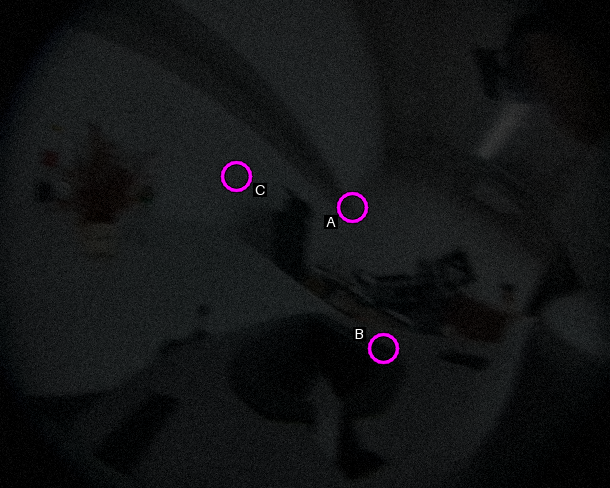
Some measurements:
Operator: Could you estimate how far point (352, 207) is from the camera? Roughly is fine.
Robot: 2065 mm
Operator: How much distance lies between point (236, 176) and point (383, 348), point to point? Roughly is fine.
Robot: 869 mm
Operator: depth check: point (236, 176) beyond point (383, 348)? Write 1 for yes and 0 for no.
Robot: 1
